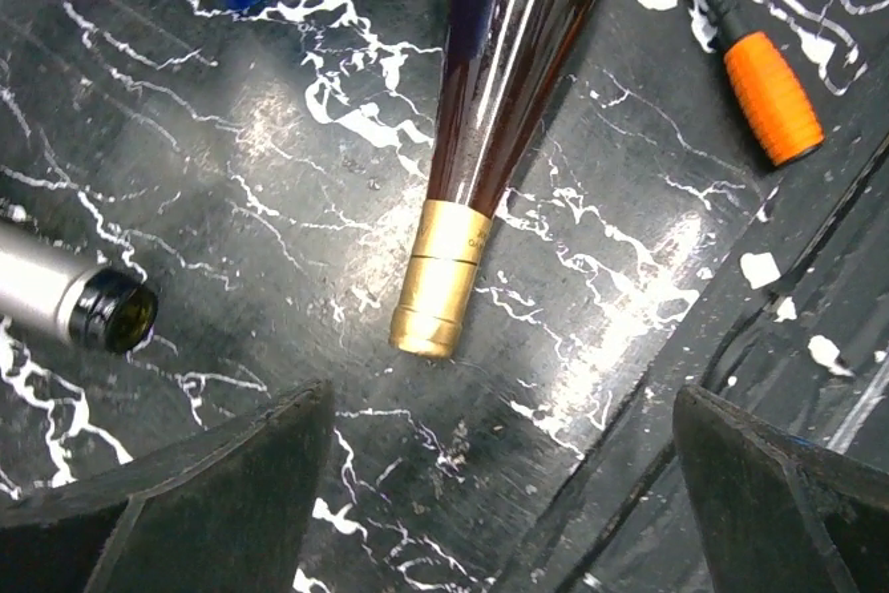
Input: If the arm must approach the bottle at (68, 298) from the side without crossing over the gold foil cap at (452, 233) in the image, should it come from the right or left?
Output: Left
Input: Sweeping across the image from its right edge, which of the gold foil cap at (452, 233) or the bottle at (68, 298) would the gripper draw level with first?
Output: The gold foil cap
